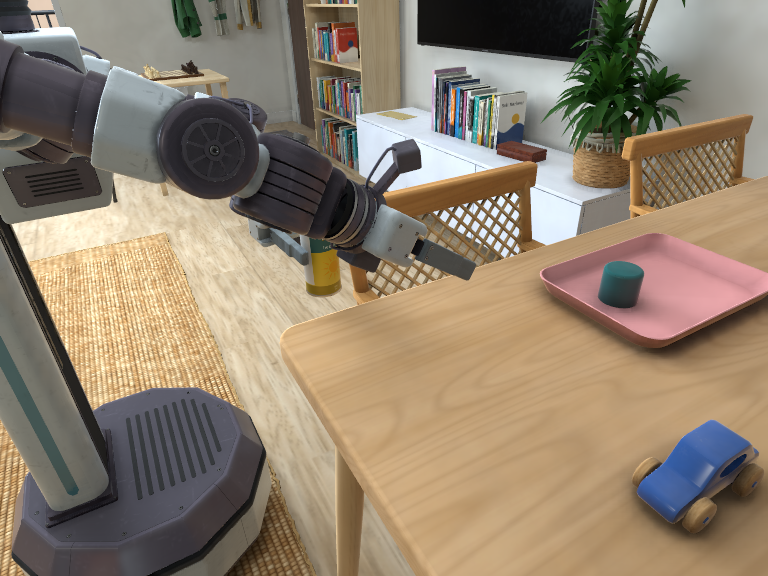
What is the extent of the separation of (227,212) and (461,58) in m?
1.654

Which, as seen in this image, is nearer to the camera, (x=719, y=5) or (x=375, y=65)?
(x=719, y=5)

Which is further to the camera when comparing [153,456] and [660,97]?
[660,97]

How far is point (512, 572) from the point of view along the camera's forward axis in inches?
16.38

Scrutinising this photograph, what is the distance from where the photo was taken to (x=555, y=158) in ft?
7.275

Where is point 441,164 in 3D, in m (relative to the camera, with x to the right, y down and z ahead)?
(0.282, -0.605, 2.463)

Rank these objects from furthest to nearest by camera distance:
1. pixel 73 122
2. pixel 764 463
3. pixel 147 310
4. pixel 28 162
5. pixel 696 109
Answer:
1. pixel 147 310
2. pixel 696 109
3. pixel 28 162
4. pixel 764 463
5. pixel 73 122

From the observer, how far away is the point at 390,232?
18.52 inches

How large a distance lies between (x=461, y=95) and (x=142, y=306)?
1.775 meters

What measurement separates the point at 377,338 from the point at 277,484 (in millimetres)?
864

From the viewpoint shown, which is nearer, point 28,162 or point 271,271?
point 28,162

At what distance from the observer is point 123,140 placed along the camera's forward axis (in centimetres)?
34.3

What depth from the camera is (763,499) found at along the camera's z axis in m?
0.467

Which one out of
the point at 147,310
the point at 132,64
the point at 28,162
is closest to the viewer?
the point at 28,162

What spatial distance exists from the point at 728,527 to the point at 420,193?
72.0 cm

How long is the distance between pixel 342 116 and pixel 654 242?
10.256 feet

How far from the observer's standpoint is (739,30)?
5.145 ft

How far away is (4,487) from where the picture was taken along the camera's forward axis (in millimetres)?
1395

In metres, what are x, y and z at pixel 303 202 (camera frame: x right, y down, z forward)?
(-0.068, -0.072, 0.422)

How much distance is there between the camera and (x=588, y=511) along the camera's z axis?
18.20 inches

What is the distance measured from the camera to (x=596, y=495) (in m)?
0.476

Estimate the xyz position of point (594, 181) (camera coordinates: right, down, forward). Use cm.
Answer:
(78.2, -39.6, 186.8)

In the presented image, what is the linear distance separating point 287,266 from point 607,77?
5.206ft
